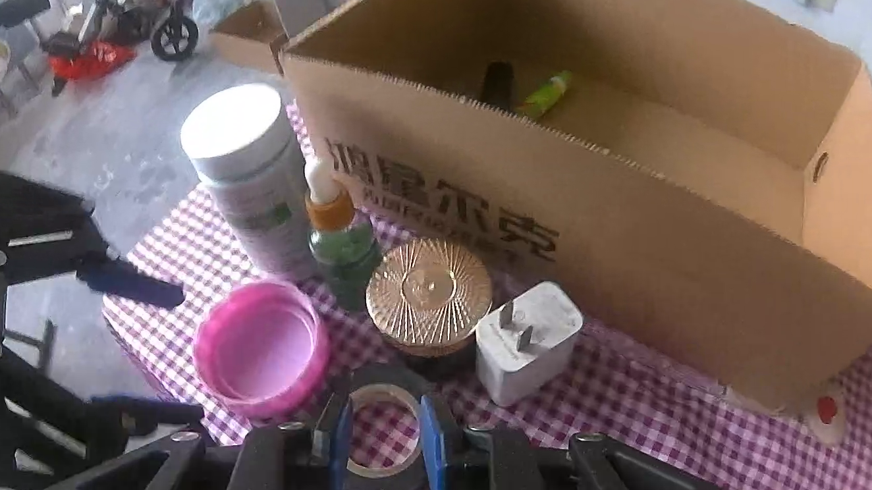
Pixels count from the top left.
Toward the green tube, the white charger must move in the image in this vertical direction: up.
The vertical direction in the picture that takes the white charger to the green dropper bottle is up.
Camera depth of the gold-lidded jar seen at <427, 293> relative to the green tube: closer.
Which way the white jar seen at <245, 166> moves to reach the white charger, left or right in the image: right.
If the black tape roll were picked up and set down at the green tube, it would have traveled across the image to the right.
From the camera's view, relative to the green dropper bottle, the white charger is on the right.
